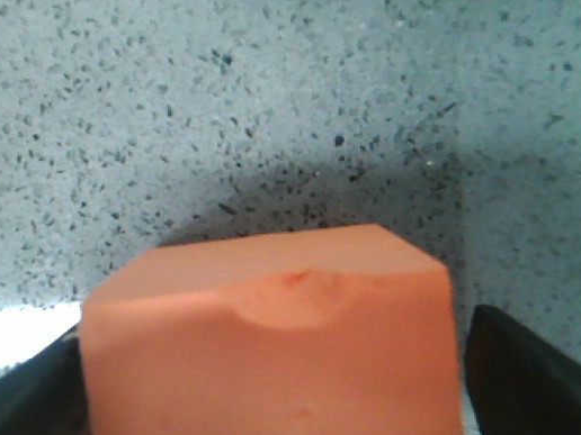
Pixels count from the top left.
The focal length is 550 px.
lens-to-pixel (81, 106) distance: 13.4 cm
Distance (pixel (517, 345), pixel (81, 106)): 10.9 cm
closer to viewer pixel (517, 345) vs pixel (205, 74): Pixel (517, 345)
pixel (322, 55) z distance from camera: 13.6 cm
